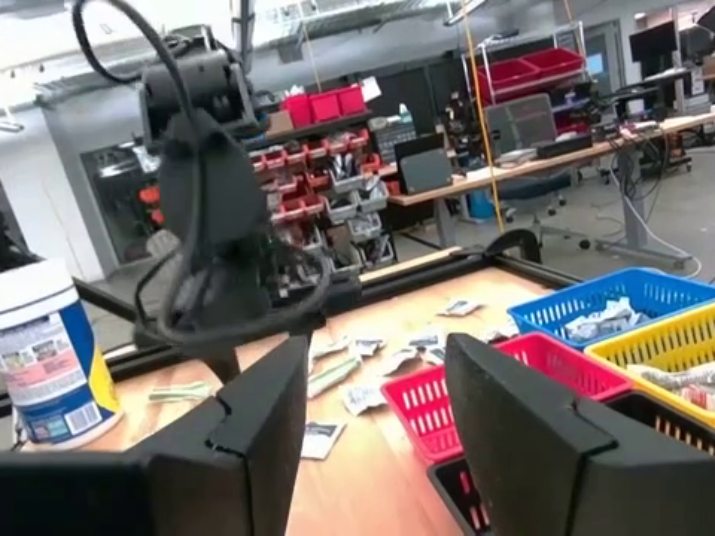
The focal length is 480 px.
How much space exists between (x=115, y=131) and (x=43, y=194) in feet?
3.219

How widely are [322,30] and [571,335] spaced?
16.272 ft

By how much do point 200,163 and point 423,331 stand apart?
1.405 feet

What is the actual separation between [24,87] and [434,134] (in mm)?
4399

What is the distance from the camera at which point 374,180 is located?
239.6cm

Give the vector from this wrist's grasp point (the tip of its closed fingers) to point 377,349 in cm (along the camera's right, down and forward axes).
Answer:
(2.1, 8.4, 50.6)

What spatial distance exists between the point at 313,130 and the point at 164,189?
2.087 meters

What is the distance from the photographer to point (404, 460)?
39.5cm

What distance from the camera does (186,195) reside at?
27.2 cm

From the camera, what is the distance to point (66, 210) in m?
4.850

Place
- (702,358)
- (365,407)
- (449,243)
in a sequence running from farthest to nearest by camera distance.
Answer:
(449,243) → (365,407) → (702,358)

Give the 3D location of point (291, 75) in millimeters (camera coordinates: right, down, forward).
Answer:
(-671, -1932, 4808)

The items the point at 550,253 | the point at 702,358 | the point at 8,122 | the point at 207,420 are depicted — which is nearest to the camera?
the point at 207,420

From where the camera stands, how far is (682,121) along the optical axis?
8.424ft

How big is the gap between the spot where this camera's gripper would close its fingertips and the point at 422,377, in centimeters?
31.4

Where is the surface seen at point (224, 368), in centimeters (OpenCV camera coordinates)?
(-10.8, 8.1, 38.2)

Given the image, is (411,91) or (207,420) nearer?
(207,420)

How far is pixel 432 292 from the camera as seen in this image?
2.510 ft

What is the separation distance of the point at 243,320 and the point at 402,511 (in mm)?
178

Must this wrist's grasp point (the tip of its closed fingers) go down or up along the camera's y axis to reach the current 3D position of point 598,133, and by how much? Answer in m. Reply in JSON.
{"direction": "up", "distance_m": 0.727}

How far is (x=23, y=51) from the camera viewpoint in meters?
3.886

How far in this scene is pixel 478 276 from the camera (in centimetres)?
78.9

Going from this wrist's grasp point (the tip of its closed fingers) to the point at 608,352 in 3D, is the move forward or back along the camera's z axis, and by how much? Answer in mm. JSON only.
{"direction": "forward", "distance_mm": 278}

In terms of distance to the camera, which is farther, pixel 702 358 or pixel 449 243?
pixel 449 243

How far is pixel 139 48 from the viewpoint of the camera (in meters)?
4.483

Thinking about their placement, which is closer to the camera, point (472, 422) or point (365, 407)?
point (472, 422)

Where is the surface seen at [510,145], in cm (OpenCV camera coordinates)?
(106.6, -86.3, 346.3)
